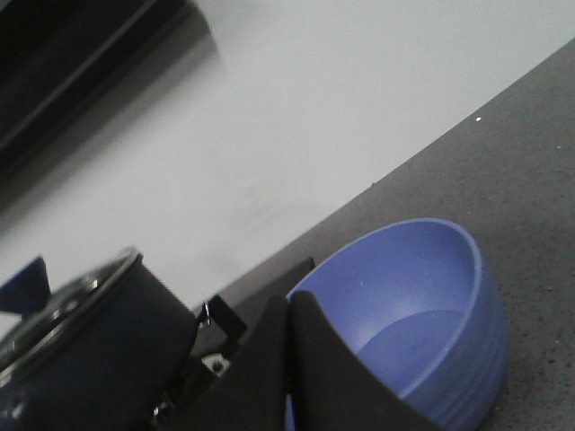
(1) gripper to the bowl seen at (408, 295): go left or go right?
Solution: right
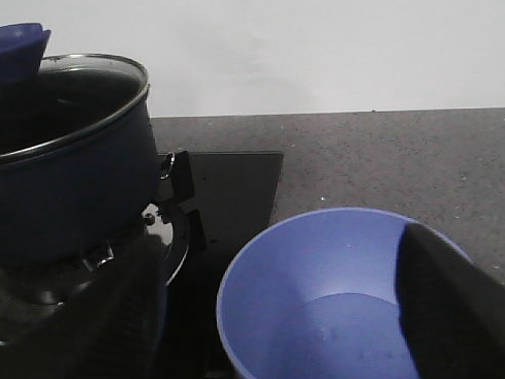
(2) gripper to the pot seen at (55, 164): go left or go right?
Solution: left
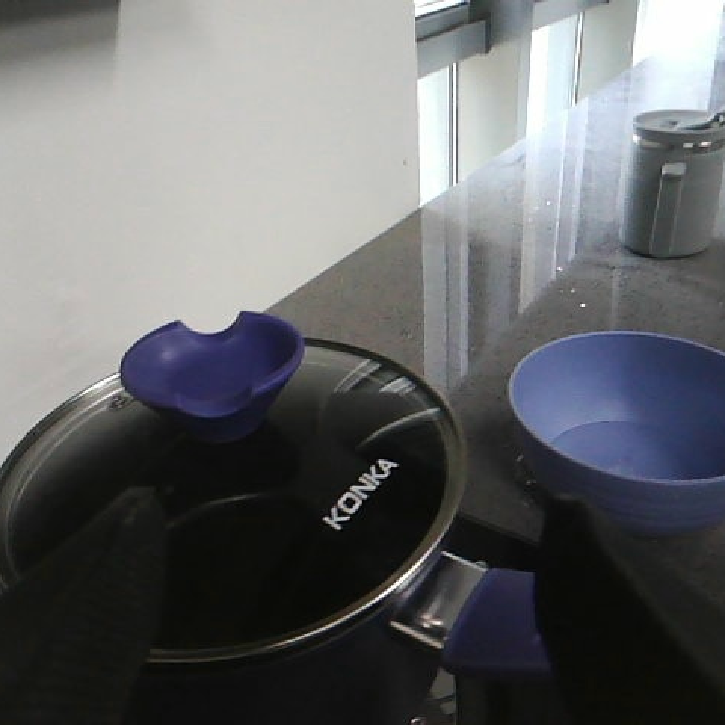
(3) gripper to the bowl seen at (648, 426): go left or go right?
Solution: right
